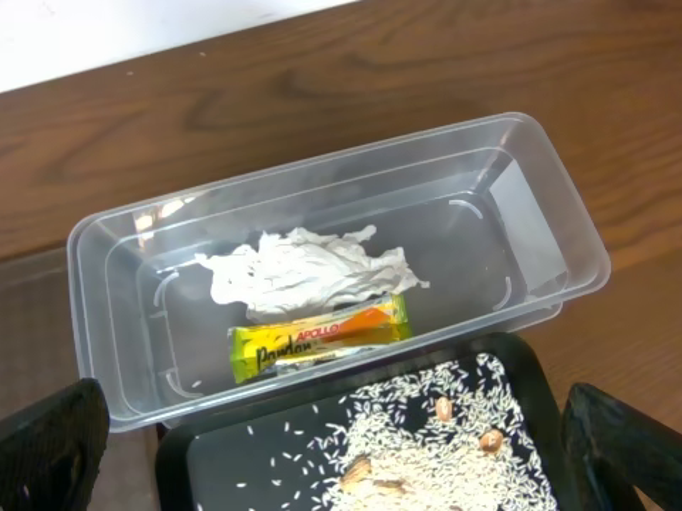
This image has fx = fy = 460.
distance camera the green-and-orange wrapper seen at (323, 337)
Measure in metres.
Approx. 0.344 m.

distance camera the point at (375, 57)
Measure in metres.
Approx. 0.468 m.

distance camera the point at (596, 251)
Measure in metres.
Approx. 0.289 m.

distance camera the point at (553, 490)
Measure in metres.
Approx. 0.084 m.

distance camera the point at (540, 68)
Measure in metres.
Approx. 0.475 m.

distance camera the point at (394, 362)
Measure in metres.
Approx. 0.362 m.

